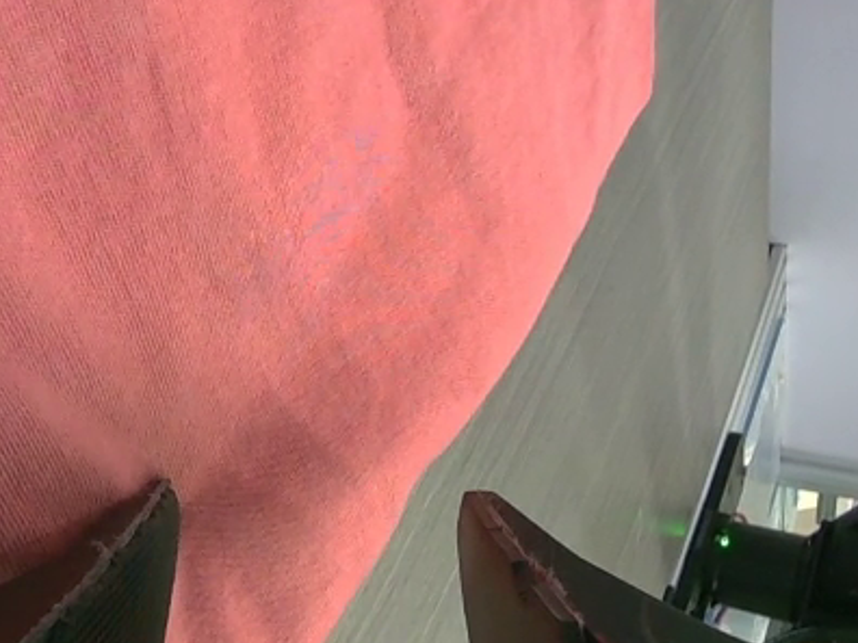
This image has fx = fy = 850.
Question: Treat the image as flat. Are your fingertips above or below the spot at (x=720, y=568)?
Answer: Above.

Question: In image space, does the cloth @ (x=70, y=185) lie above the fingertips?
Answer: Yes.

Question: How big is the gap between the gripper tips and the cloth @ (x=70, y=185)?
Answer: Approximately 6.5 cm.

